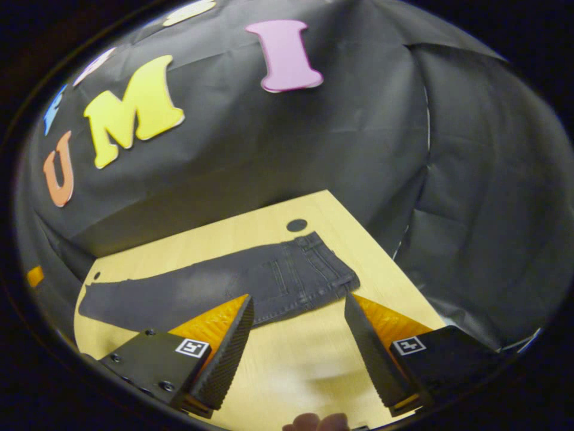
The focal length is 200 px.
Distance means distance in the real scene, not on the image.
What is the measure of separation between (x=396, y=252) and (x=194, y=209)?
0.87 m

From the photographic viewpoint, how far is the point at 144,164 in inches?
15.41

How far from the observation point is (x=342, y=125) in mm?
471

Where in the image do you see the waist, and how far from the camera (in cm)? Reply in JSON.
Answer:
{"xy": [326, 266], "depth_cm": 31.1}

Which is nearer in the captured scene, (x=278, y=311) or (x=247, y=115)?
(x=278, y=311)

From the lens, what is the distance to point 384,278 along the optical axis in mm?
266

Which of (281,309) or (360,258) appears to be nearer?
(281,309)

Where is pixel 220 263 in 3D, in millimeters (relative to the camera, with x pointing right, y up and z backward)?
(-145, -116, -385)

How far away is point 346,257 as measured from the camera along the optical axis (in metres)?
0.33

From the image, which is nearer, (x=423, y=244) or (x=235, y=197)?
(x=235, y=197)

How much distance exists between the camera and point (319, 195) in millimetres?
549

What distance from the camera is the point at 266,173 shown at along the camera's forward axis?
50.4cm

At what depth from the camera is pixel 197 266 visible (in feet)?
1.27

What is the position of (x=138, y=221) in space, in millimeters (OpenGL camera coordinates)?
(-479, -19, -482)

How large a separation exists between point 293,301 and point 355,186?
17.93 inches

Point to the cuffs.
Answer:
[90,299]

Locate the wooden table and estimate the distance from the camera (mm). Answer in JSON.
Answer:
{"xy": [296, 359], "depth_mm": 185}

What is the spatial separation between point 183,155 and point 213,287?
0.36 meters

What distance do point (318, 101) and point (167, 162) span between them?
0.43m

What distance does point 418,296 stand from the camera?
0.709 ft
